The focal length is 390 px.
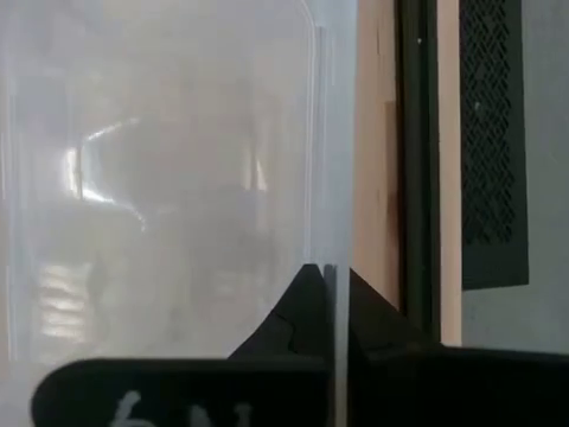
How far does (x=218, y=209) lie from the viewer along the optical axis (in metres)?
0.250

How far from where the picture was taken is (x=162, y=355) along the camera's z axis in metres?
0.247

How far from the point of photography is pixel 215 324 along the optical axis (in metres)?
0.251

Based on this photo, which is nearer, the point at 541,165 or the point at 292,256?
the point at 292,256

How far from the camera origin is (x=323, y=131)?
0.261 meters

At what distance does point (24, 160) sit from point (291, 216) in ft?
0.557

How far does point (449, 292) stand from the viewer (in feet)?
0.887

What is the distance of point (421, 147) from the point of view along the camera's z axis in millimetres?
267

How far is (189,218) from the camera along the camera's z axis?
247 mm

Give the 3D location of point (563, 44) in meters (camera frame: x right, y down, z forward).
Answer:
(0.872, -0.528, 1.211)

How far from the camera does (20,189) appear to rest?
0.752ft

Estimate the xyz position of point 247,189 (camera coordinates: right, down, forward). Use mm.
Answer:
(-25, -16, 253)

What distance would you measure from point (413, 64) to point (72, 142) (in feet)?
0.756

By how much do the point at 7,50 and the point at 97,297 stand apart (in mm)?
160

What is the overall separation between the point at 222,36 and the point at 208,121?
0.057 meters

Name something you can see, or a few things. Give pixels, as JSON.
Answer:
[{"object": "clear baskets", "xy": [157, 203]}, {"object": "clear basket", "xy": [330, 256]}]

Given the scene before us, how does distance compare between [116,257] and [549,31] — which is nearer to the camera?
[116,257]

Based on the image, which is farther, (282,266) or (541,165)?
(541,165)
